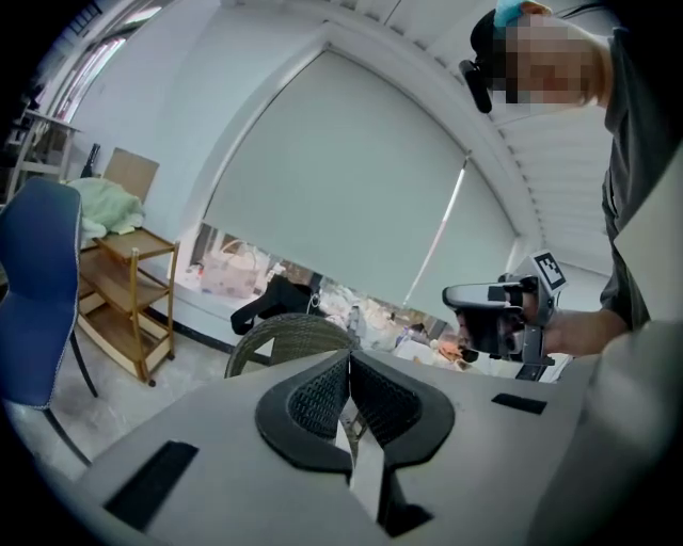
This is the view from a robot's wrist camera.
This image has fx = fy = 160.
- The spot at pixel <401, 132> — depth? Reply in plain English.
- The distance between the lens and the spot at pixel <401, 132> is 105.3 centimetres.
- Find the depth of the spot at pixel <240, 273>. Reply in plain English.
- The z-distance from the camera to the spot at pixel <240, 273> is 87.0 centimetres.
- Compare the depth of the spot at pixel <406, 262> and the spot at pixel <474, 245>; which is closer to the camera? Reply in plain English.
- Of the two, the spot at pixel <406, 262> and the spot at pixel <474, 245>, the one nearest the camera is the spot at pixel <406, 262>.
